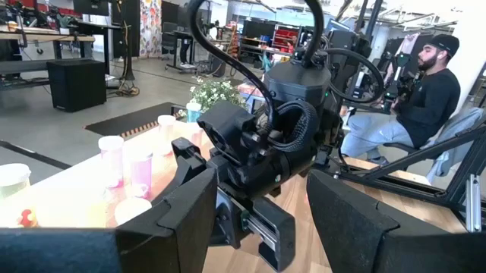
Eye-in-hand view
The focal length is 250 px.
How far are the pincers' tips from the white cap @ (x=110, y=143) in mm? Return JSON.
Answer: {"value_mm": 243}
